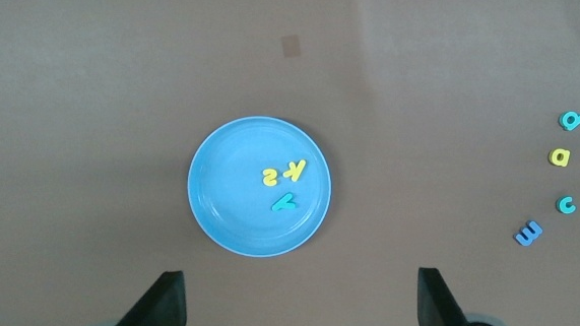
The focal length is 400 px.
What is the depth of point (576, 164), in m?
0.57
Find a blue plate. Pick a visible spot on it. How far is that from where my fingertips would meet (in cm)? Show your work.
Where the fingertips would meet: at (303, 277), depth ≈ 16.4 cm
Blue plate: at (260, 212), depth ≈ 56.5 cm
Forward = object depth - fingertip depth = 56.5 - 16.4 = 40.1 cm
Right of the fingertips ≈ -8.7 cm
Down from the fingertips ≈ 5.9 cm
Distance = √(forward² + right² + down²) = √(40.1² + (-8.7)² + 5.9²) = 41.5 cm
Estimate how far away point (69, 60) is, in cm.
54.6
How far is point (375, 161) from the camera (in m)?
0.57
